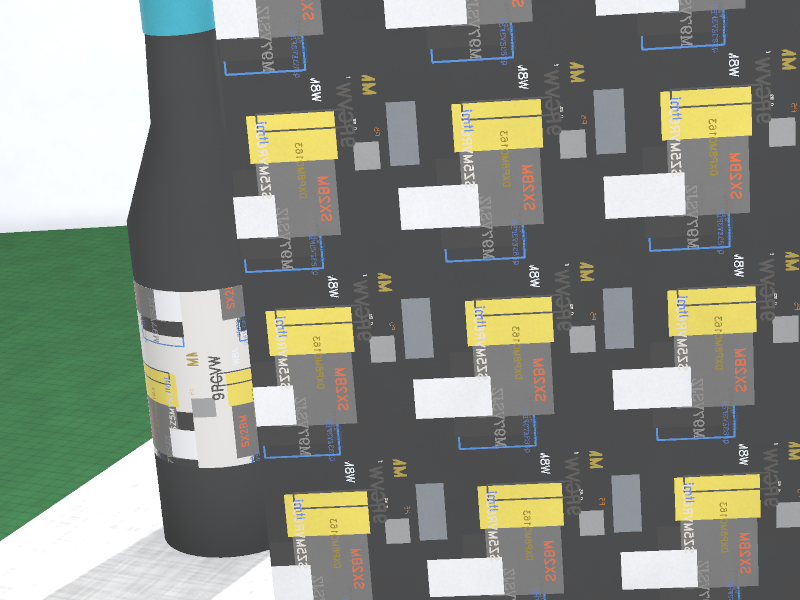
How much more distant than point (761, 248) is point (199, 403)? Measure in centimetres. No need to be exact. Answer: About 19 cm further away.
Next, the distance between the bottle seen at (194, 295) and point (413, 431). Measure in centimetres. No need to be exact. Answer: Looks like 18 cm.
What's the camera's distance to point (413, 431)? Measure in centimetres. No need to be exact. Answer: I'd say 66 cm.
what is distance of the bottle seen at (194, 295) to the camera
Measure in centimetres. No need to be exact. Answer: Its depth is about 81 cm.
